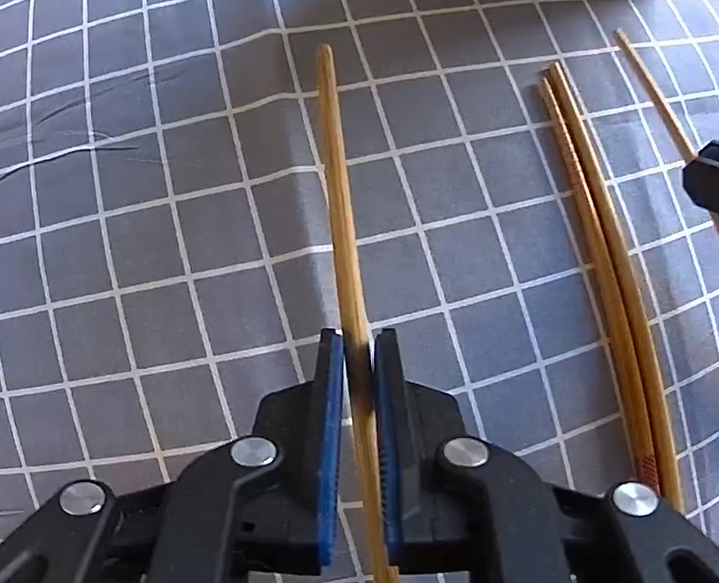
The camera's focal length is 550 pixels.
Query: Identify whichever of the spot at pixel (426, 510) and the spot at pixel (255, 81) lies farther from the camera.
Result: The spot at pixel (255, 81).
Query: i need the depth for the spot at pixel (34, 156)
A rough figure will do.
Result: About 17 cm.
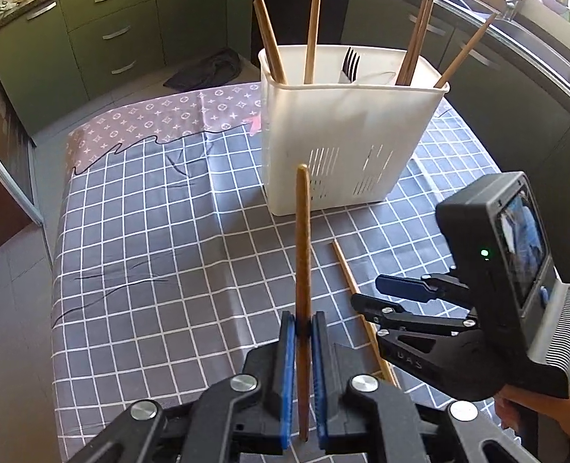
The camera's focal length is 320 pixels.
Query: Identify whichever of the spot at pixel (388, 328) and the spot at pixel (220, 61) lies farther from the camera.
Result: The spot at pixel (220, 61).
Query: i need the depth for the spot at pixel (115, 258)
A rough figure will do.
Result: About 29 cm.
